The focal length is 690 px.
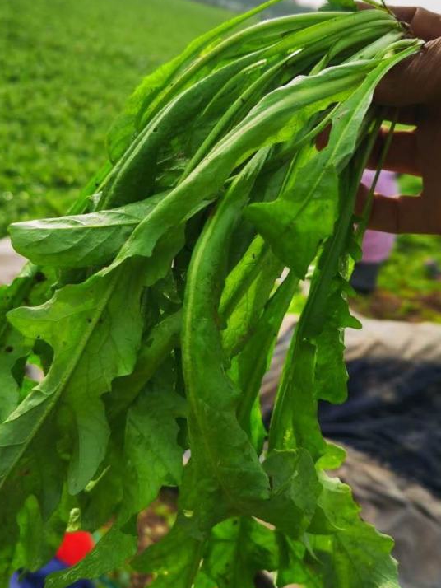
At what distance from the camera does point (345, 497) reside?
116 cm

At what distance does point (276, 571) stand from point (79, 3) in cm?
2439

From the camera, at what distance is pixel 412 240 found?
729 centimetres

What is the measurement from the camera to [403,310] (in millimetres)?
5490

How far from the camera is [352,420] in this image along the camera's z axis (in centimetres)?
321

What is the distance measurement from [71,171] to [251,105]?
547 cm

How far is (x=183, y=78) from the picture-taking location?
46.4 inches

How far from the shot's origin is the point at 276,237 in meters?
0.90

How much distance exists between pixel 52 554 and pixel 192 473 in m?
0.32

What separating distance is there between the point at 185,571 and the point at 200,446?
0.33 metres

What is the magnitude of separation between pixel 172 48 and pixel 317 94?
64.9 feet

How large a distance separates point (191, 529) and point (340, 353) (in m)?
0.35

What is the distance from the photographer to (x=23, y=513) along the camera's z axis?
1.08m

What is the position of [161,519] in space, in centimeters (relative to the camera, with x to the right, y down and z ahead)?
(-24, 92, 285)

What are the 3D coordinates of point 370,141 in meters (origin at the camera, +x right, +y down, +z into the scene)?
(0.25, -0.26, 1.17)

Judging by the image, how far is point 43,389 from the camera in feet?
3.04

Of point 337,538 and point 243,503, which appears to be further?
point 337,538

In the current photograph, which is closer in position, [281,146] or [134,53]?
[281,146]

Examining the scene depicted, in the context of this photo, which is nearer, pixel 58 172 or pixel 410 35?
pixel 410 35

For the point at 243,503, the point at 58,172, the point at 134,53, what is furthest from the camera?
the point at 134,53

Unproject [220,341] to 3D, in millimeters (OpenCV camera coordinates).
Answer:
(-1, 63, 919)

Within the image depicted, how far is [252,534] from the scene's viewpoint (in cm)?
128

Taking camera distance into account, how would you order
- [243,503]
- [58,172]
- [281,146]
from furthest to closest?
[58,172] → [281,146] → [243,503]
